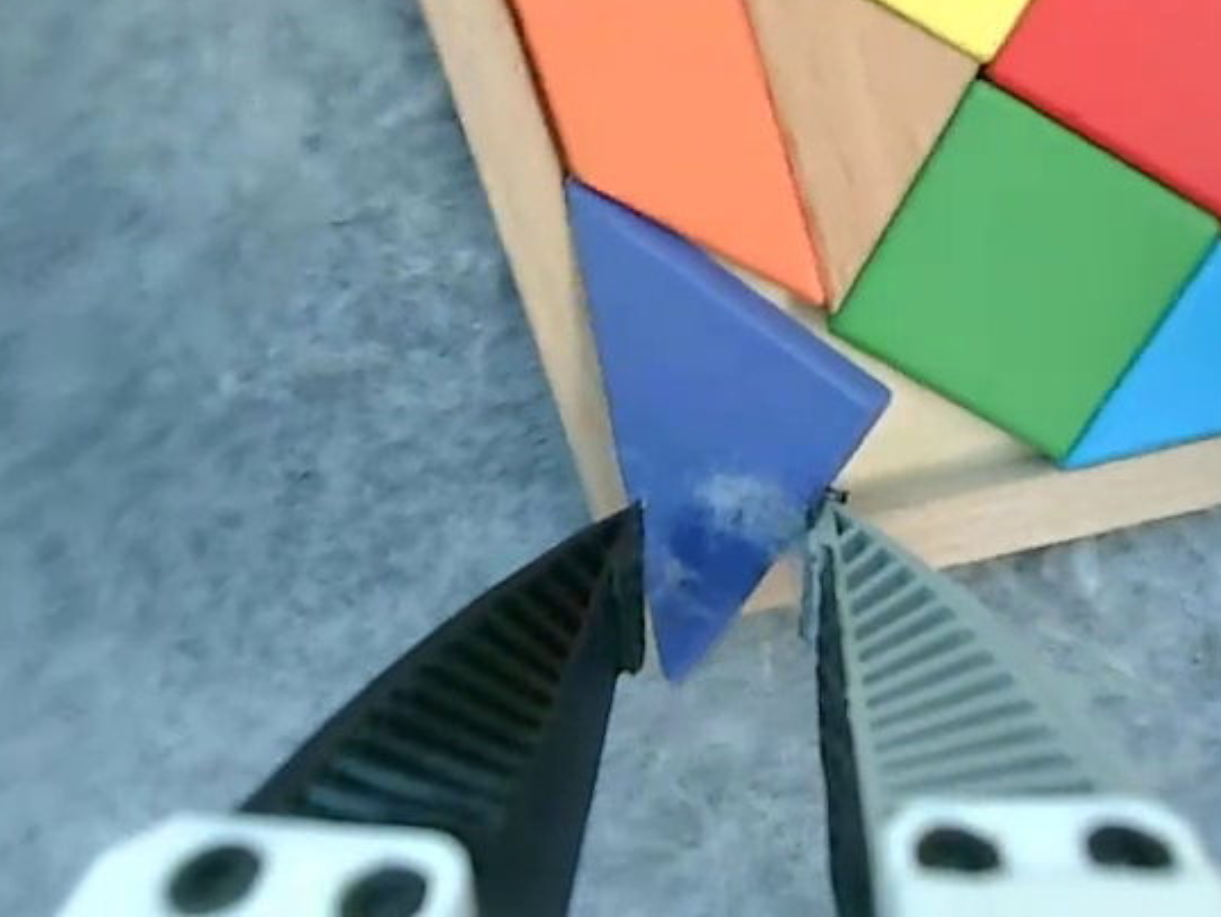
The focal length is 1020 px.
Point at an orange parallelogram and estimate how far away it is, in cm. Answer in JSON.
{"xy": [638, 44], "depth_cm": 12.1}
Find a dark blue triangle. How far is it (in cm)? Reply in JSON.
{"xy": [706, 393], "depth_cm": 12.9}
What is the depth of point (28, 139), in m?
0.136
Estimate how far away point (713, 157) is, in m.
0.124
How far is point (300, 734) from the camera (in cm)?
16.1
